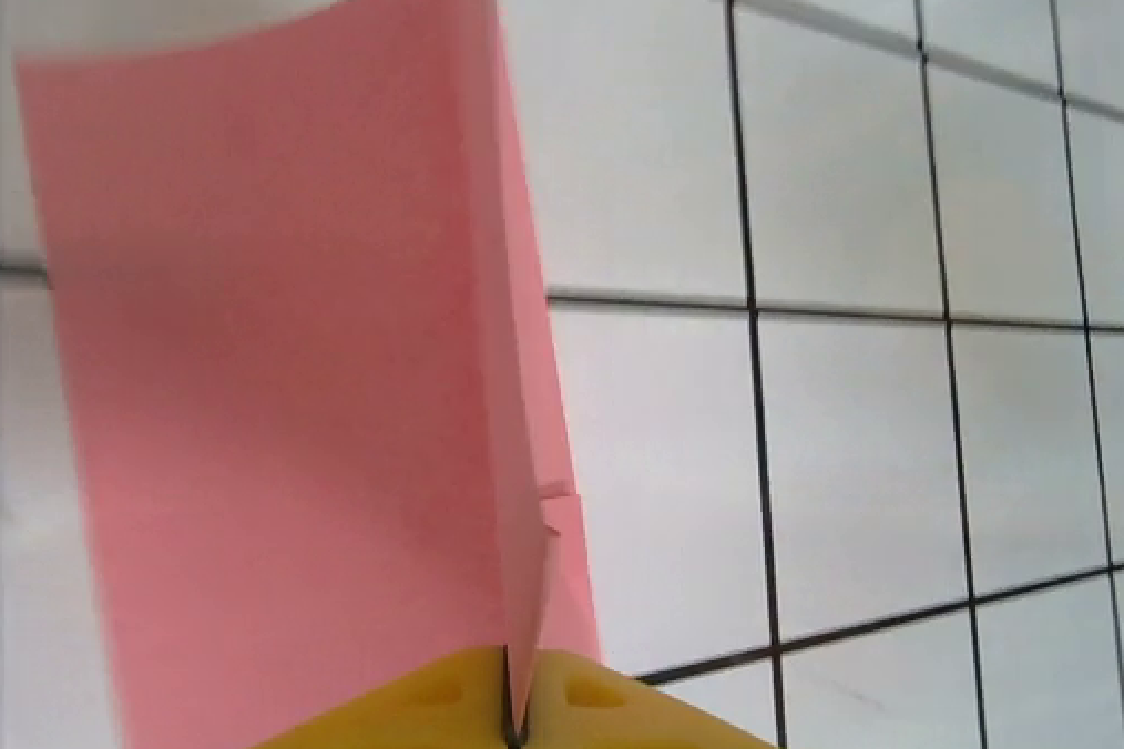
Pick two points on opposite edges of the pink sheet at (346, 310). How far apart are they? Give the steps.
Actual size ≈ 10.9 cm
Edge pixels: (63, 356), (540, 280)
Size in pixels = sqrt((540 - 63)^2 + (356 - 280)^2) = 483 px
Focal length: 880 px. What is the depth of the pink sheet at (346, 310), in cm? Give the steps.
Depth = focal length * actual size / size in pixels = 880 * 10.9 / 483 = 19.9 cm
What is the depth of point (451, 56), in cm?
21.0
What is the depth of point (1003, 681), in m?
0.312
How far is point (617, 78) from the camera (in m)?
0.242
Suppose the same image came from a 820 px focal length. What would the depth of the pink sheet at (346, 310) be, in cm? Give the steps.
Depth = focal length * actual size / size in pixels = 820 * 10.9 / 483 = 18.5 cm
